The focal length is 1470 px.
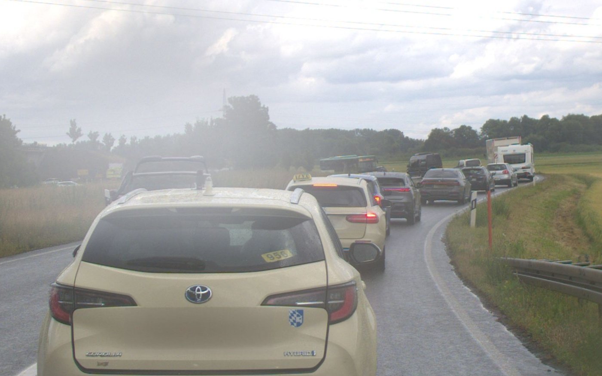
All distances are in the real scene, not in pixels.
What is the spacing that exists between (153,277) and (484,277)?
13825 millimetres

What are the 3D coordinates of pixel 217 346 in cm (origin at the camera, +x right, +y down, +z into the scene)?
(-39, 73, 681)

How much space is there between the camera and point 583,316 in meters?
14.0

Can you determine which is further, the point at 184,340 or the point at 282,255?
the point at 282,255

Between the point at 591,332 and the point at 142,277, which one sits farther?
the point at 591,332

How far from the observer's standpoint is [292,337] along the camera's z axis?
687 centimetres

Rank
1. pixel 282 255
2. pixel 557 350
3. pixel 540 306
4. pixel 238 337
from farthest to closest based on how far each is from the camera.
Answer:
pixel 540 306, pixel 557 350, pixel 282 255, pixel 238 337

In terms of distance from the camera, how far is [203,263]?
24.2 feet

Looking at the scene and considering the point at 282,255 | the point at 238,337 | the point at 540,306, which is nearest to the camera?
the point at 238,337

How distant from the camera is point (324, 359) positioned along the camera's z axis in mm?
6852

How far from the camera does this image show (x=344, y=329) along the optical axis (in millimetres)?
6969

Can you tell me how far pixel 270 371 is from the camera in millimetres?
6824

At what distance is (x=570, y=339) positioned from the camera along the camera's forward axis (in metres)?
12.7

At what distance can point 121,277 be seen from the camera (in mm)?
6975

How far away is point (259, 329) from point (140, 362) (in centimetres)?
58

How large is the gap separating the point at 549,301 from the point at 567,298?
27cm

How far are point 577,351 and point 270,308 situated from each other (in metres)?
5.74

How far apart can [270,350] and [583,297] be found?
7879mm

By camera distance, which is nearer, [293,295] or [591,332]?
[293,295]

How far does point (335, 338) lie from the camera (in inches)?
272

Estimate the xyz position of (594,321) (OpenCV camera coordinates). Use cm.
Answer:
(291, 132, 1462)

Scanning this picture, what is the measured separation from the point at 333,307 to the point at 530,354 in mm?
6036

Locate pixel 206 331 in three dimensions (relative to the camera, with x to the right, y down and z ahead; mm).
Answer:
(-443, 666, 6865)
